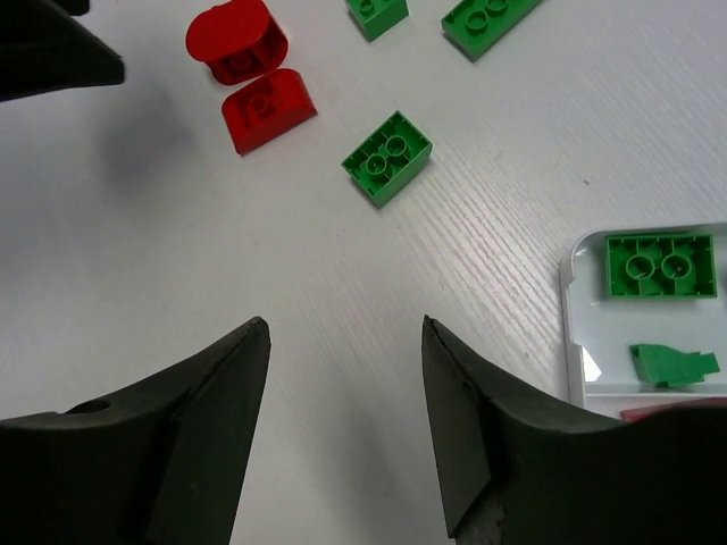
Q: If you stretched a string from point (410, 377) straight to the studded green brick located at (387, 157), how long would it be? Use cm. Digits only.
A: 13.6
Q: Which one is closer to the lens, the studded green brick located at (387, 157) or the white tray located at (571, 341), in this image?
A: white tray
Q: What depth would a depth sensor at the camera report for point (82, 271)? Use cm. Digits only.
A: 34.6
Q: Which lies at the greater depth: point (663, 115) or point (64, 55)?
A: point (663, 115)
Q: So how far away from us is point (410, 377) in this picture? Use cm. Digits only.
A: 27.0
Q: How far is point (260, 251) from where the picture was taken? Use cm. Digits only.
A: 30.7
